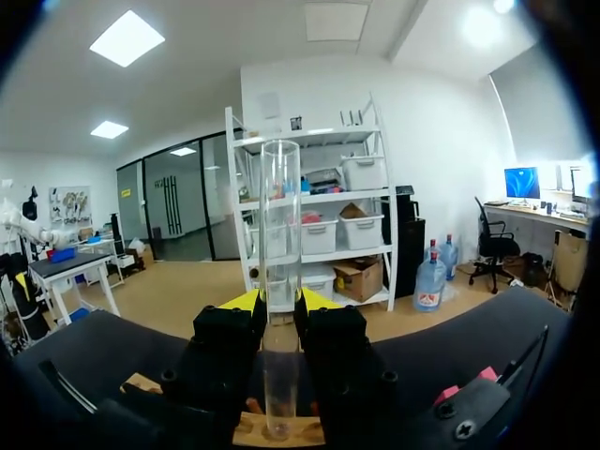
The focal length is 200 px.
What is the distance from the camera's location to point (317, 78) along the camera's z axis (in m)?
1.65

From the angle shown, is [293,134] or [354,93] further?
[354,93]

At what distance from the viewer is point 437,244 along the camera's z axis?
1.63m

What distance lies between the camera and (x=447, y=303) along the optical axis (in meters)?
1.16

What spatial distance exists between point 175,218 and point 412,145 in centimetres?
394.4

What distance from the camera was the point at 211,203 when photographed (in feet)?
10.85

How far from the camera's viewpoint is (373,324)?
1.25m

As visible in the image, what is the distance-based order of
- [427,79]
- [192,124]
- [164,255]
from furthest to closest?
[164,255] → [192,124] → [427,79]

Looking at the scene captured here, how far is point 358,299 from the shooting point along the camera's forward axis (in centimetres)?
136.6

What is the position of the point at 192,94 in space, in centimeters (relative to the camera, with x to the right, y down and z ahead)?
(-141.8, -187.0, 230.1)

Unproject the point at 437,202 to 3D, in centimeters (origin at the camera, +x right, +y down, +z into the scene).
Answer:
(160.4, -17.7, 167.0)

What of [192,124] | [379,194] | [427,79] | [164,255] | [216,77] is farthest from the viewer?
[164,255]

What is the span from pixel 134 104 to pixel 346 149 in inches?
124.51

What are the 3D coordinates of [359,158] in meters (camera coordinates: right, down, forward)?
(0.490, -0.404, 1.239)

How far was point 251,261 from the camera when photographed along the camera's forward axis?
1426 millimetres

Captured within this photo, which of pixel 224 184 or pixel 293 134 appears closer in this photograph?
pixel 293 134

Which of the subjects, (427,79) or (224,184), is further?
(224,184)

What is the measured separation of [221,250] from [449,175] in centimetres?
363.4

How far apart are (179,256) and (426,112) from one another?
4.58 metres

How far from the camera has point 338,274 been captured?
4.921 feet

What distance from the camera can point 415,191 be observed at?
5.581ft

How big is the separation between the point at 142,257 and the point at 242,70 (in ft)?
11.82

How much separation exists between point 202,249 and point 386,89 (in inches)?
148.39
